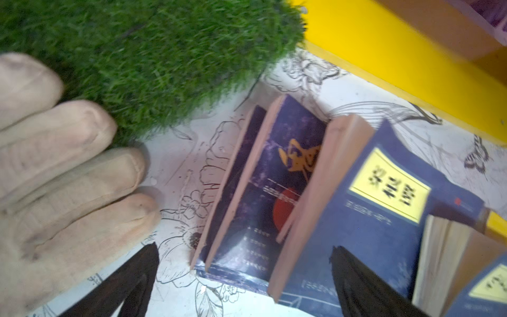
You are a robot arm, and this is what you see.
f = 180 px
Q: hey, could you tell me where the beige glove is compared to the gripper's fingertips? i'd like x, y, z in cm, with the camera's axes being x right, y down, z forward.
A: -12.0, 0.3, 2.4
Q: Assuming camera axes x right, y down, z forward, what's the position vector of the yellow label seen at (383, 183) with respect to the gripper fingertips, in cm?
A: 10.5, -3.1, 3.8
